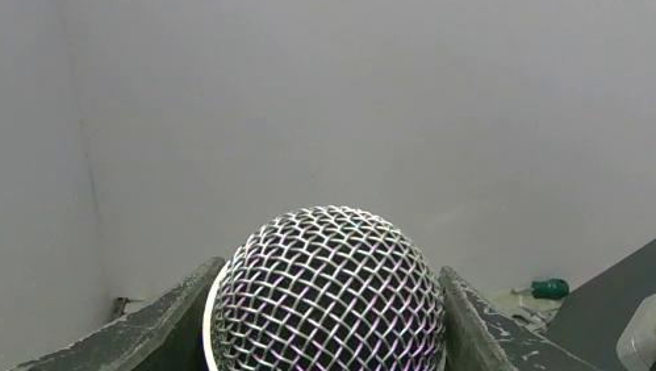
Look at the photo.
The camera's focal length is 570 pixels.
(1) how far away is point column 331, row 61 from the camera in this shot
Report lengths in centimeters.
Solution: 76.5 cm
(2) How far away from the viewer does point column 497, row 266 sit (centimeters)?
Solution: 93.7 cm
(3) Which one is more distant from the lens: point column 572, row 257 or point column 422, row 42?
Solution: Point column 572, row 257
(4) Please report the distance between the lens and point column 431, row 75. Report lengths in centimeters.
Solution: 78.0 cm
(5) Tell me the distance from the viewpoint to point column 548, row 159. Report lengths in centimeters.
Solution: 84.8 cm
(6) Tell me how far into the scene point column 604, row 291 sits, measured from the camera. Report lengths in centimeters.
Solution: 76.4 cm
